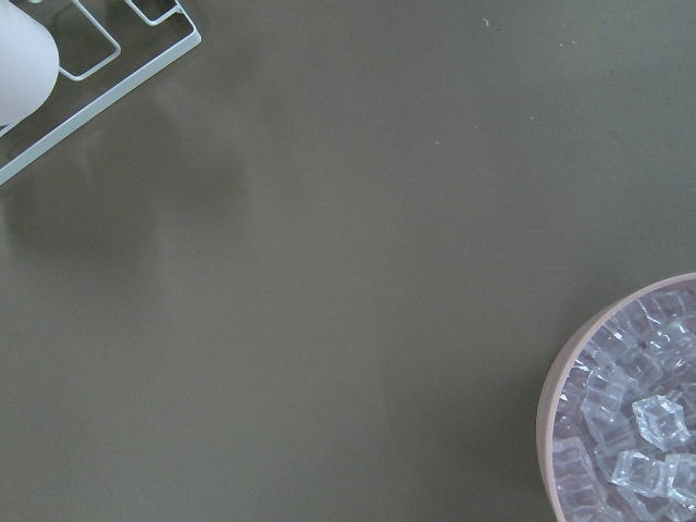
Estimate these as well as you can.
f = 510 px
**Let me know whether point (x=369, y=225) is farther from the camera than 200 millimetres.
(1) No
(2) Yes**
(2)

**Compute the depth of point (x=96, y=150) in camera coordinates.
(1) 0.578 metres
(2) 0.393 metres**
(2)

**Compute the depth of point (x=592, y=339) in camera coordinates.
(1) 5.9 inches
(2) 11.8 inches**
(2)

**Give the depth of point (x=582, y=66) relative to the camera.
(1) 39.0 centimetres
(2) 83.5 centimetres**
(1)

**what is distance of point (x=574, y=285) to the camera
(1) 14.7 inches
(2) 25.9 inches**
(1)

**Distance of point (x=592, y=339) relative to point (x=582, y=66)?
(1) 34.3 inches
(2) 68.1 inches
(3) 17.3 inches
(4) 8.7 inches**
(4)

